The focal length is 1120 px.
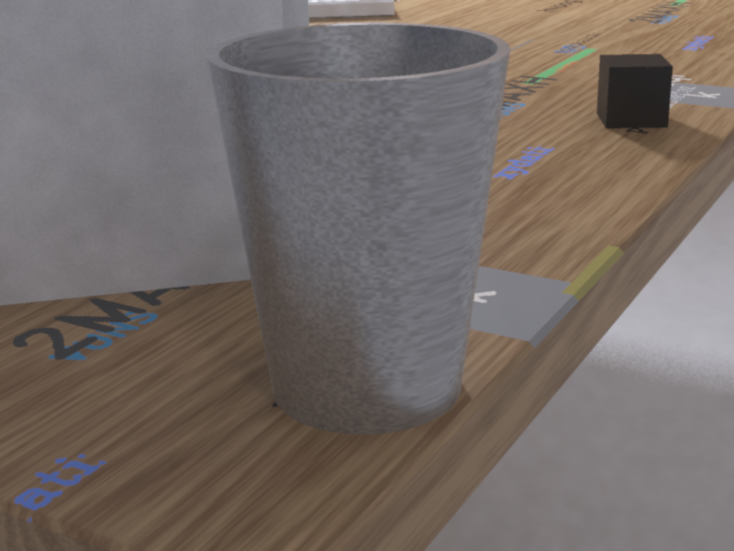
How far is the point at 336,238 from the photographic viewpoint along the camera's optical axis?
26.7cm

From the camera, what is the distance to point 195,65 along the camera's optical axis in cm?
36.4

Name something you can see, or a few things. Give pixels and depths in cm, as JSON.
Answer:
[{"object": "block", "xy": [634, 91], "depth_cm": 56.6}]

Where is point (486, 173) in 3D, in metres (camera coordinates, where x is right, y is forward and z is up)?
(0.030, 0.280, 0.026)

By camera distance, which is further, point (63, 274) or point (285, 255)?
point (63, 274)

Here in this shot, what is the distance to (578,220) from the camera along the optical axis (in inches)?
17.52

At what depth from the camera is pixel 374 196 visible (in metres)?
0.26

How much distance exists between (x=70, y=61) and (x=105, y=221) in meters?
0.06

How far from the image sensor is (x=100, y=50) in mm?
356

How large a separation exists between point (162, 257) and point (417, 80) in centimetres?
16.3

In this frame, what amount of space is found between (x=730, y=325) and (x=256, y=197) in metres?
2.23

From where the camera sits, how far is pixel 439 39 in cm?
30.8

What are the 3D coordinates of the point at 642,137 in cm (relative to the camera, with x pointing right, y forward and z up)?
(13.8, 55.7, 6.9)

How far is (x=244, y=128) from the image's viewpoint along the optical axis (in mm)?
265

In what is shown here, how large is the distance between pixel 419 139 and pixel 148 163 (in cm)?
14.4

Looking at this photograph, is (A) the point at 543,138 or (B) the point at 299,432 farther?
(A) the point at 543,138

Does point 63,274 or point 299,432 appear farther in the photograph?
point 63,274

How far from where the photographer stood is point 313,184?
0.26m
